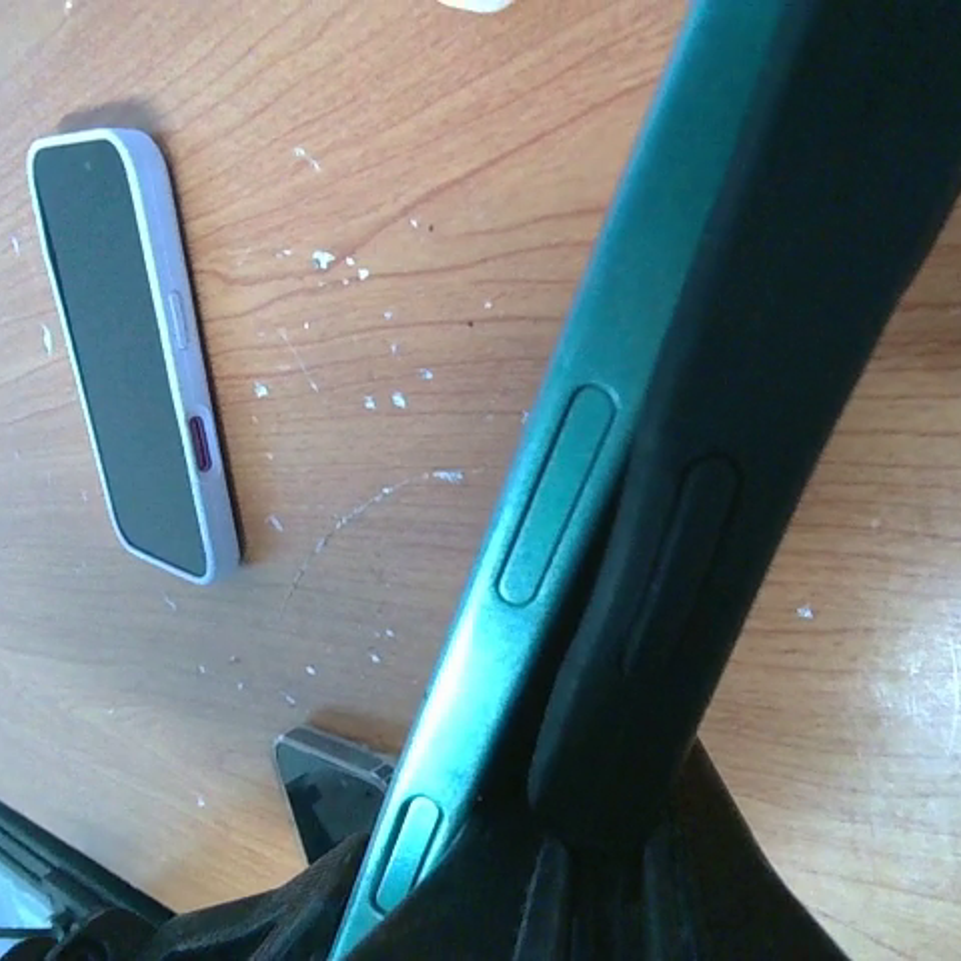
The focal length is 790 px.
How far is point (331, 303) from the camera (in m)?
0.213
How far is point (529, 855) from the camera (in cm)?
6.3
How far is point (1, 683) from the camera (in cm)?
52.3
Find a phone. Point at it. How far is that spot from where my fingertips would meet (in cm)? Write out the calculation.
Where the fingertips would meet: at (612, 743), depth ≈ 9.6 cm
Phone: at (101, 181), depth ≈ 24.1 cm
Forward = object depth - fingertip depth = 24.1 - 9.6 = 14.5 cm
Right of the fingertips ≈ -15.7 cm
Down from the fingertips ≈ -12.5 cm
Total distance = √(forward² + right² + down²) = √(14.5² + (-15.7)² + (-12.5)²) = 24.8 cm
